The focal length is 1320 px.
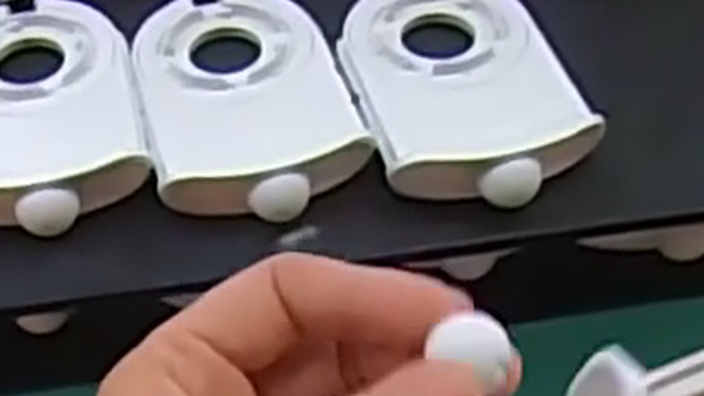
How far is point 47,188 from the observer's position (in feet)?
1.13

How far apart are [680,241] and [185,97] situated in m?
0.14

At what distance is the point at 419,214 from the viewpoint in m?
0.36

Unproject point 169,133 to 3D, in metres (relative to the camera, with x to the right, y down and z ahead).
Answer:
(-0.050, -0.018, 0.361)

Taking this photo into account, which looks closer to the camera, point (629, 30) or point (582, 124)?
point (582, 124)

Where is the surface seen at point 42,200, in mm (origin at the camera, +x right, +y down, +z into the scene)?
(-81, 1, 342)

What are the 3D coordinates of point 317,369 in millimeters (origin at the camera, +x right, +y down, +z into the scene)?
(-8, 38, 293)

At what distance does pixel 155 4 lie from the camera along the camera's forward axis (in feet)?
1.32

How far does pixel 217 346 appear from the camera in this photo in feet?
0.92

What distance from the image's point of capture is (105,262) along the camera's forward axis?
0.36 metres

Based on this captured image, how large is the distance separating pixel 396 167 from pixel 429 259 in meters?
0.03

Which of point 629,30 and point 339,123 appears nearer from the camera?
point 339,123

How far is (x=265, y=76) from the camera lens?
38.0cm

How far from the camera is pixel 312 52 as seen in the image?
0.39 meters

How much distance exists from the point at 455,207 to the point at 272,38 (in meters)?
0.08

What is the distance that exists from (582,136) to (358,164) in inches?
2.37

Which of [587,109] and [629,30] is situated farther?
[629,30]

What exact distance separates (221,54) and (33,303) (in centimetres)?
9.3

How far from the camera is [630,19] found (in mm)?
407

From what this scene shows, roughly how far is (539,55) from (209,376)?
0.16 meters

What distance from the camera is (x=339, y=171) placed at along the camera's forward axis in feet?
1.18
